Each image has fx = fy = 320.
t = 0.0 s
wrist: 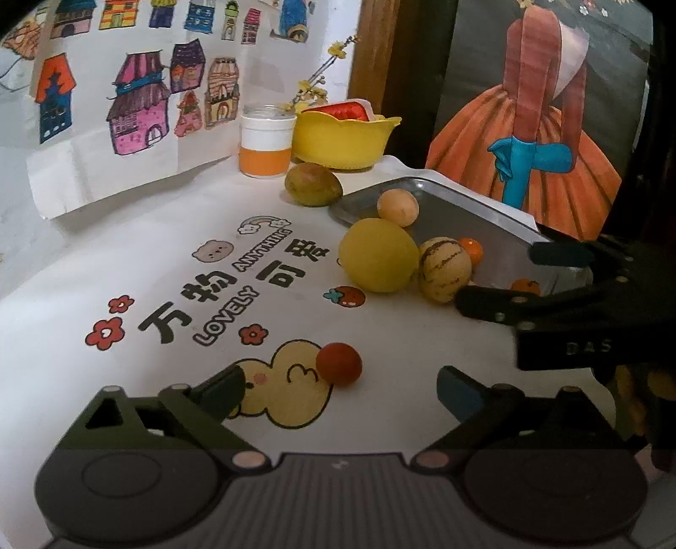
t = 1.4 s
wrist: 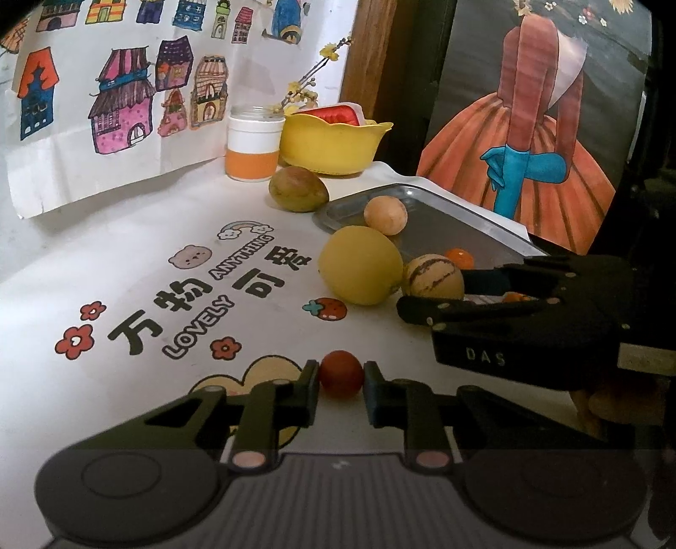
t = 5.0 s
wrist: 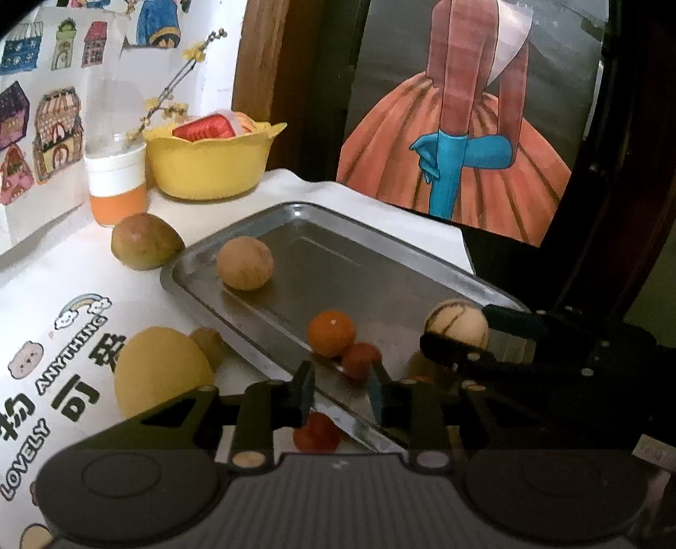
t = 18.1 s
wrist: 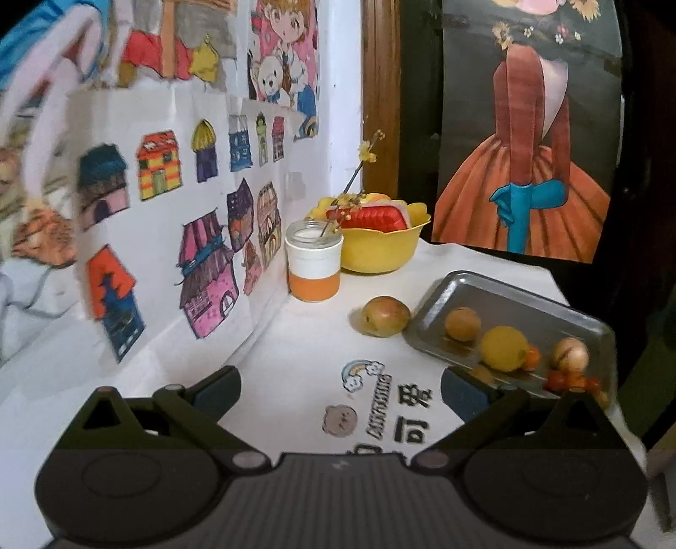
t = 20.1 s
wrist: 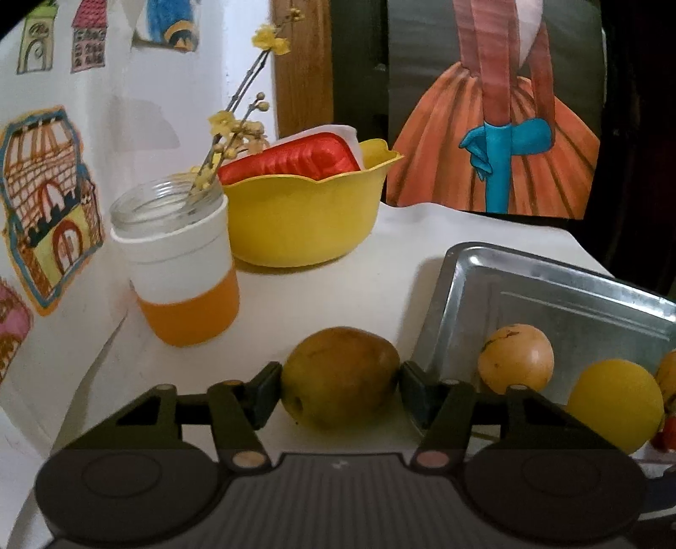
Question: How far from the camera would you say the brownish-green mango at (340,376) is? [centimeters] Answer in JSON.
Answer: {"answer_cm": 13.0}

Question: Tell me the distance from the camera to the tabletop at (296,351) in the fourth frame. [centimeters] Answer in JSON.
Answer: {"answer_cm": 38.5}

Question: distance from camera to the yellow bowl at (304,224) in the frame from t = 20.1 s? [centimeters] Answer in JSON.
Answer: {"answer_cm": 24.4}

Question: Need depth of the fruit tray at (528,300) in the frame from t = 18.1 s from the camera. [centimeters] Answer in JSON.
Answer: {"answer_cm": 44.6}

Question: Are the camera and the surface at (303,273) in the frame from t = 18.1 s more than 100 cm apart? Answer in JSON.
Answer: {"answer": false}

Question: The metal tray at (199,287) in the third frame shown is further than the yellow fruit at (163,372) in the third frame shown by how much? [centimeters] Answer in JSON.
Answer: {"answer_cm": 12.6}

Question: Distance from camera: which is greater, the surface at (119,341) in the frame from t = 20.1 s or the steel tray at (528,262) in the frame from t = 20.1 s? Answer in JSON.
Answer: {"answer": "steel tray at (528,262) in the frame from t = 20.1 s"}

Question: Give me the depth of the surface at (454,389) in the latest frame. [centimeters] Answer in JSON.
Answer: {"answer_cm": 9.4}

